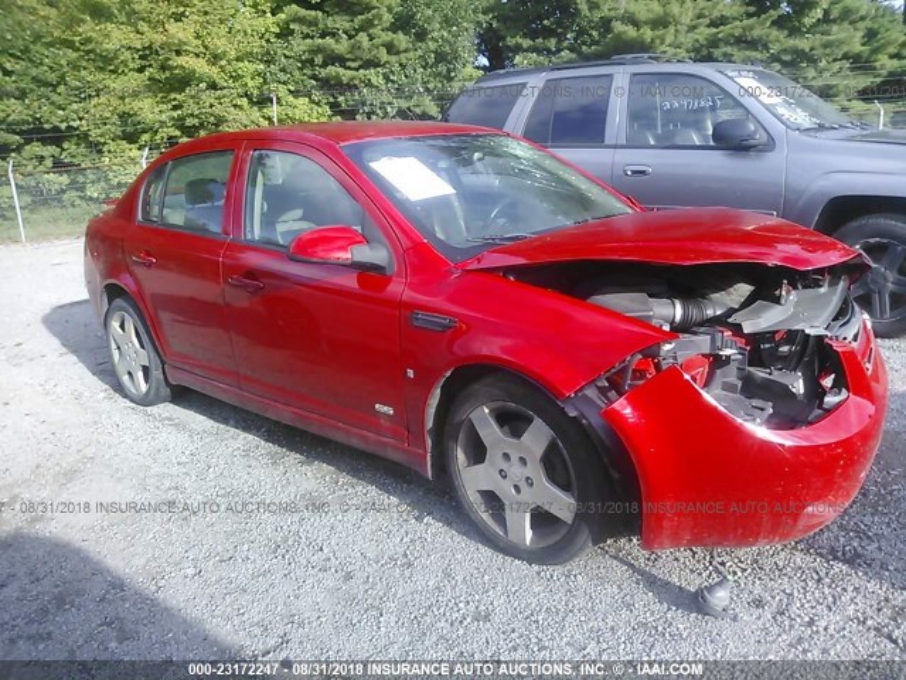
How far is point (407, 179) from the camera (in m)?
3.428
